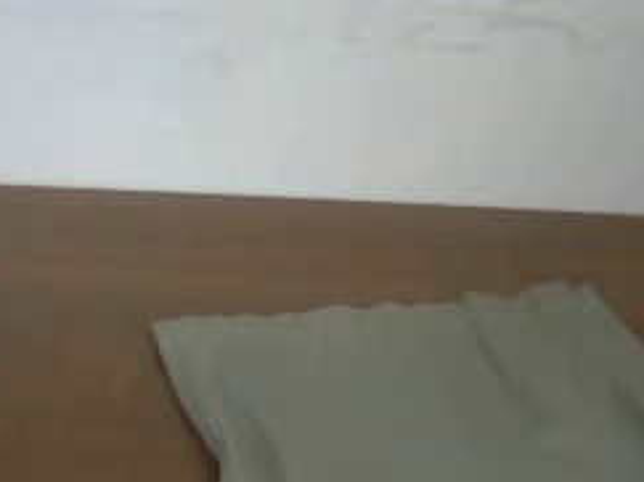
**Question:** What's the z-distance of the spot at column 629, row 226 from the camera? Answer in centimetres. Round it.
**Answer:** 61 centimetres

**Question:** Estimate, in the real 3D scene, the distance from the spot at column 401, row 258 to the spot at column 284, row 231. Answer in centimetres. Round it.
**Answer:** 8 centimetres

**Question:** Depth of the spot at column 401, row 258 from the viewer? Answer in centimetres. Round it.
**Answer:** 56 centimetres

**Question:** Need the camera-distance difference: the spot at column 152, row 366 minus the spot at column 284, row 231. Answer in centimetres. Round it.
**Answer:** -15 centimetres

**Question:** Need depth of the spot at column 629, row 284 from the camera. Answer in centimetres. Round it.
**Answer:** 53 centimetres

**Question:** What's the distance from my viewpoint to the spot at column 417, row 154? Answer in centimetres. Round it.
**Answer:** 63 centimetres

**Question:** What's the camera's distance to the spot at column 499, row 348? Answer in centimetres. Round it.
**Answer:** 46 centimetres

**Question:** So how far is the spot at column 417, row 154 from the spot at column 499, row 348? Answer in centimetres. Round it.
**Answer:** 21 centimetres

